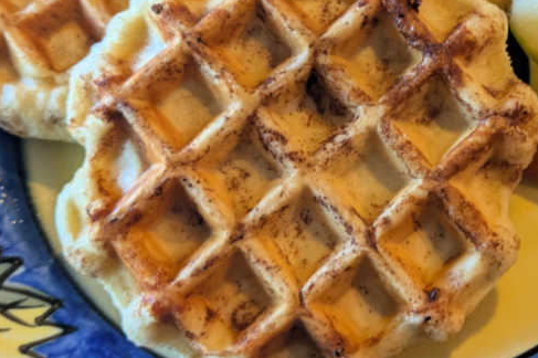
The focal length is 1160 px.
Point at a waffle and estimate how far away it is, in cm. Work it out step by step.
Position in the image: (298, 162)
Edges: (63, 238), (525, 86)
Size in the image = √((525 - 63)² + (238 - 86)²) = 486 px
Actual size ≈ 10.1 cm
Depth = focal length × actual size / size in the image = 1160 × 10.1 / 486 = 24.1 cm
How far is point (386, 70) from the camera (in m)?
0.25
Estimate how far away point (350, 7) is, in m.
0.25
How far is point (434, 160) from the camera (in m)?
0.25
